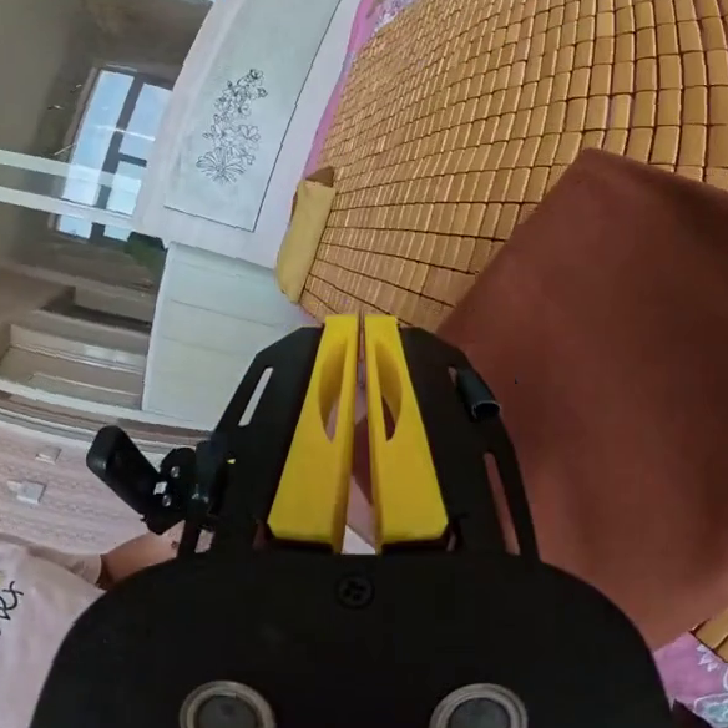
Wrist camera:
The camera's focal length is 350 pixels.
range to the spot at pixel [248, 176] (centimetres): 109.0
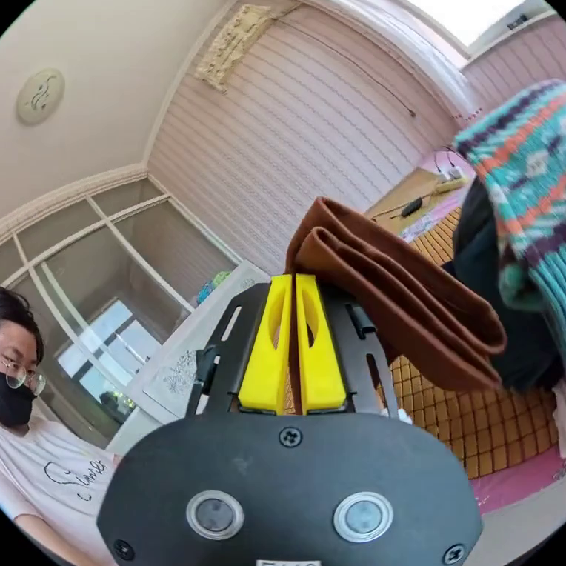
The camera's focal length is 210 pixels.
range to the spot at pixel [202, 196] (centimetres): 232.8
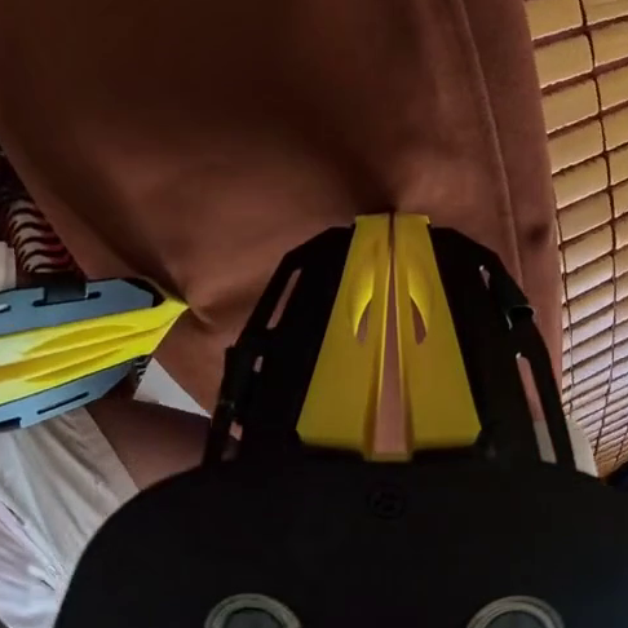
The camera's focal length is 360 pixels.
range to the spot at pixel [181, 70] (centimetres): 12.5
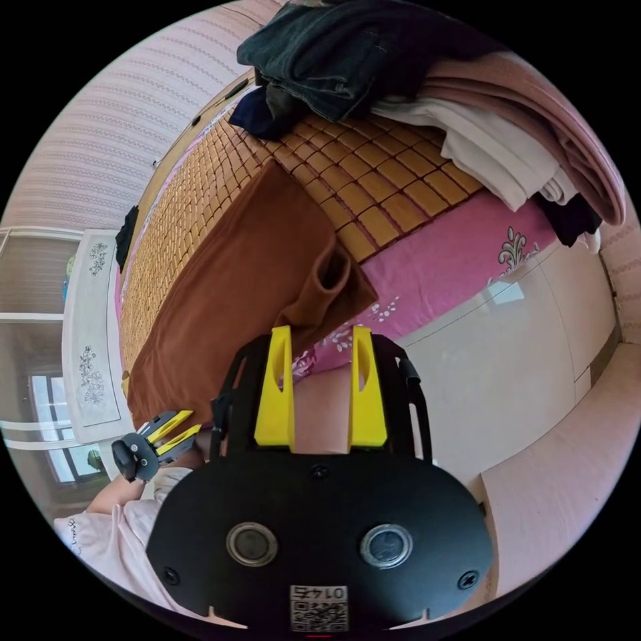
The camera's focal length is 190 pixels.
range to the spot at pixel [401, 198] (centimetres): 14.1
